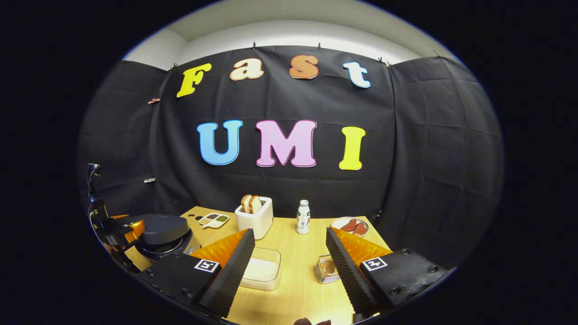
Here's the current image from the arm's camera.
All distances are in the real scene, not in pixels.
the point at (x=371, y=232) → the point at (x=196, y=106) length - 1.323 m
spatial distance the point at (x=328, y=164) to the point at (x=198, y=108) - 0.948 m
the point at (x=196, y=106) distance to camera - 0.731 m
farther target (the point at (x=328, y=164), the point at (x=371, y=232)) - The point at (x=328, y=164)
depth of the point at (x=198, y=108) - 0.737 m
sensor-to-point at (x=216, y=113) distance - 0.788 m
